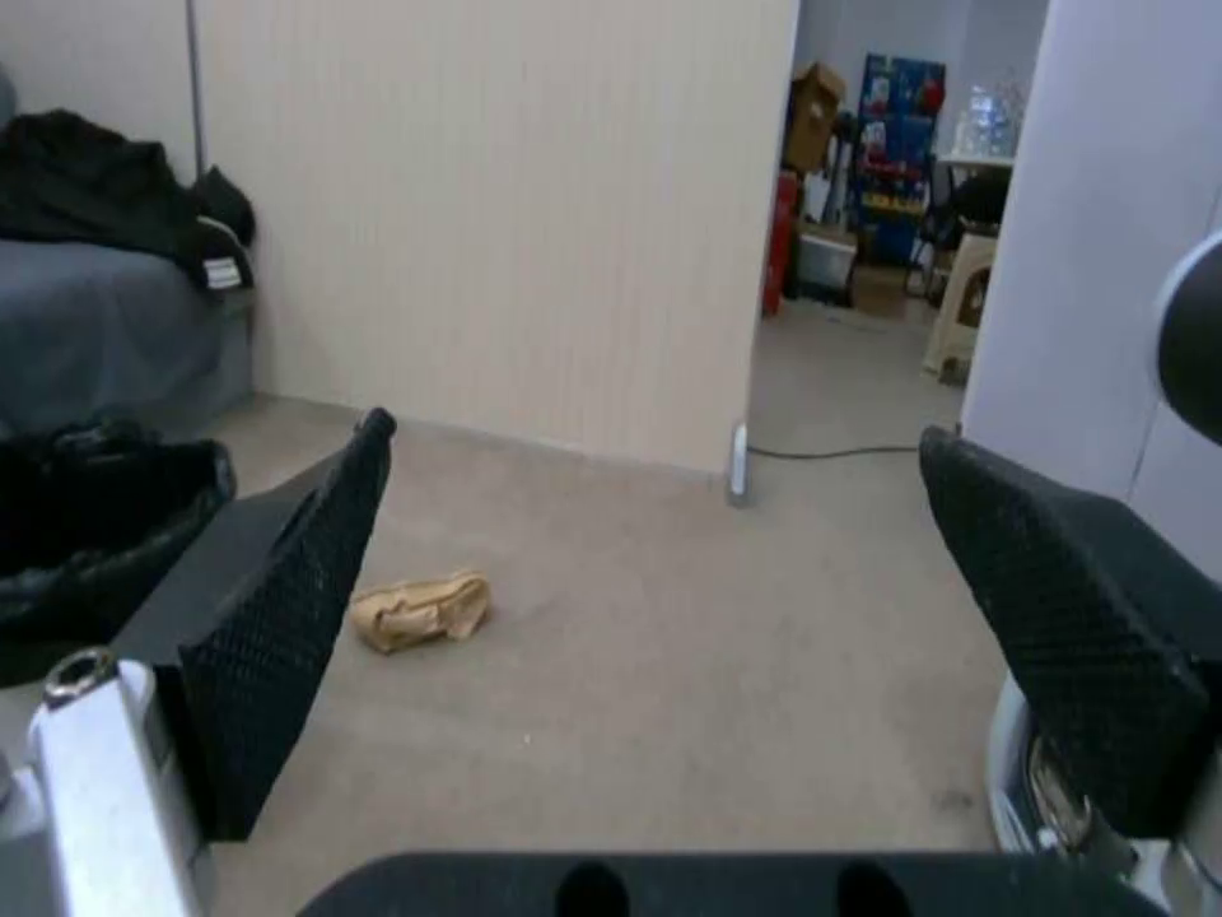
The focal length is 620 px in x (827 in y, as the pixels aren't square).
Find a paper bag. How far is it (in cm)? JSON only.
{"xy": [423, 610], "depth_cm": 83.8}
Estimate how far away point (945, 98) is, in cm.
649.3
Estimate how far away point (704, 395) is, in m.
1.436
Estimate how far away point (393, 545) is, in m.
1.053
